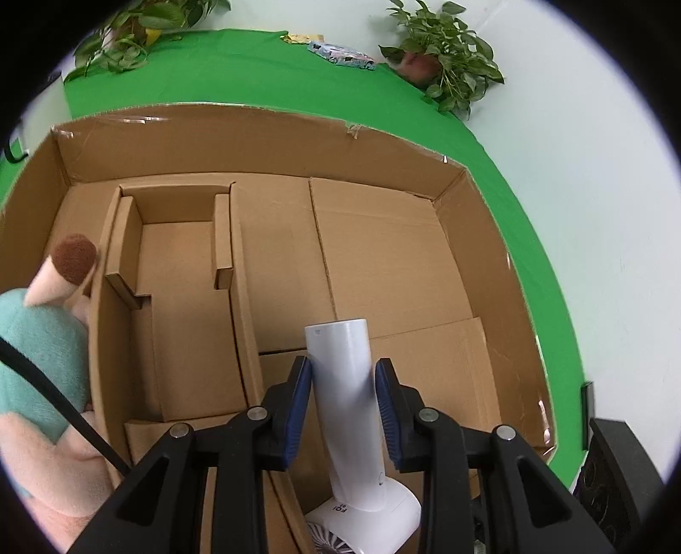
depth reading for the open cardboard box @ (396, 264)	24 centimetres
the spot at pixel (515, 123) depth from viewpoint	51 centimetres
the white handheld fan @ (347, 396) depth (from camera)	11 centimetres
